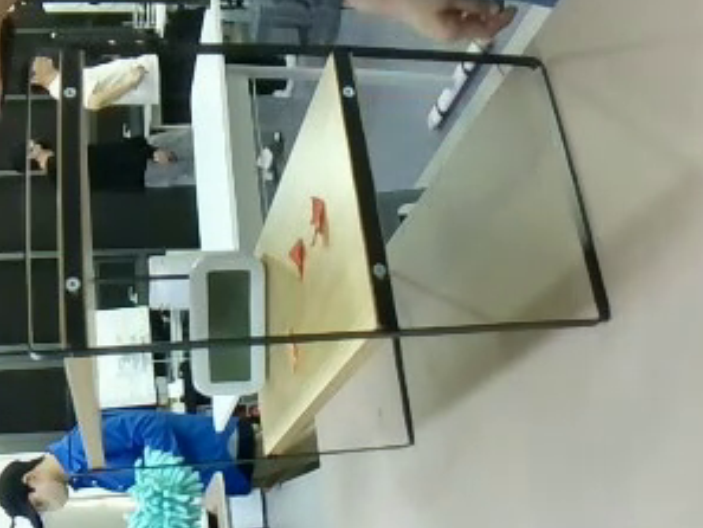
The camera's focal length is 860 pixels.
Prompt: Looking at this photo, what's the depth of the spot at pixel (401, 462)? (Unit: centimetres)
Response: Estimated at 93.2 centimetres.

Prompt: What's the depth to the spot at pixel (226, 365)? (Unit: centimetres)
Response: Estimated at 80.2 centimetres.

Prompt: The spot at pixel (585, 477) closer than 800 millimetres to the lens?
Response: yep

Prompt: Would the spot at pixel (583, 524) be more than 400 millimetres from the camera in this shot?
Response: yep

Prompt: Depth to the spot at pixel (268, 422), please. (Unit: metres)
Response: Somewhere near 0.816 metres.

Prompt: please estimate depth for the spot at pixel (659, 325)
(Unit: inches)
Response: That's 19.2 inches.

